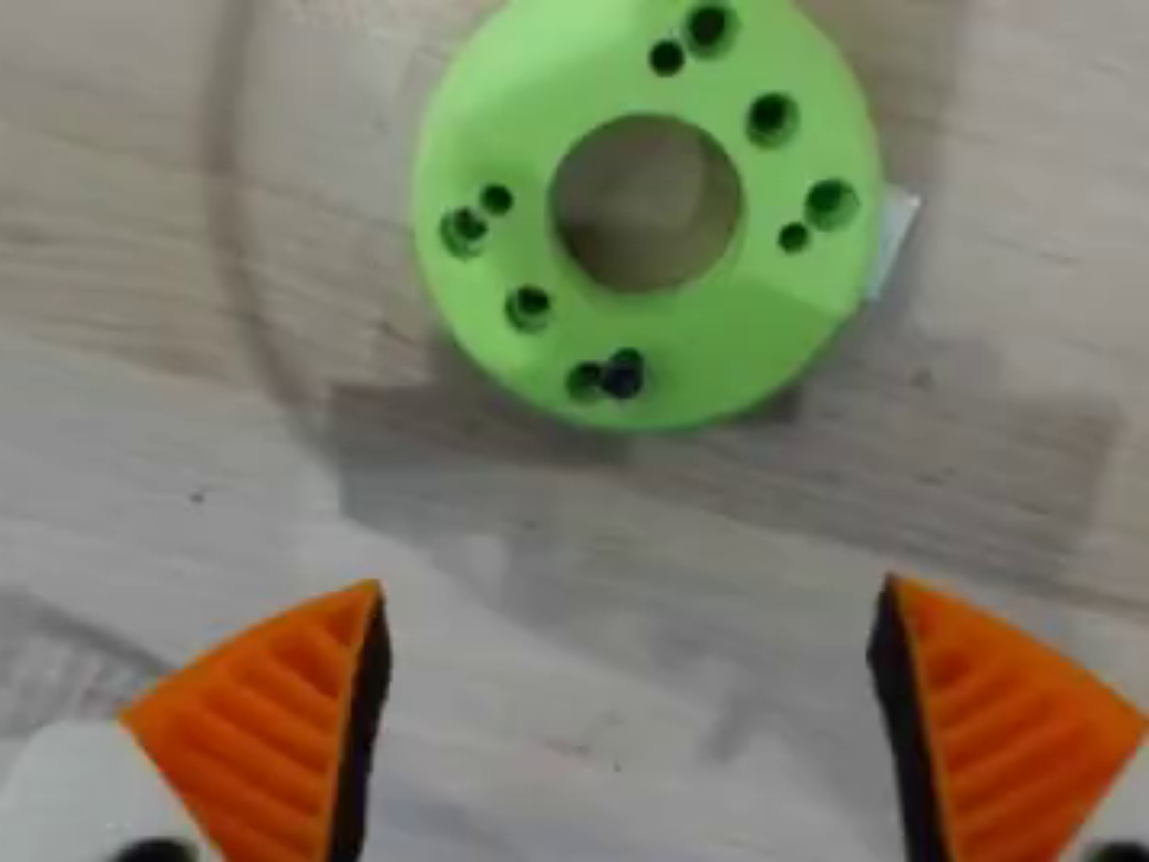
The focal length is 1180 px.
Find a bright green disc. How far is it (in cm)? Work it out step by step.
Pixel: (571, 65)
Edges: (413, 215), (877, 215)
Apparent size = 877 - 413 = 464 px
Actual size ≈ 8.8 cm
Distance from the camera = focal length · actual size / apparent size = 1180 · 8.8 / 464 = 22.4 cm
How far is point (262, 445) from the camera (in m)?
0.267
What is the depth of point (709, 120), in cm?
21.4
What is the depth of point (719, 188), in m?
0.236
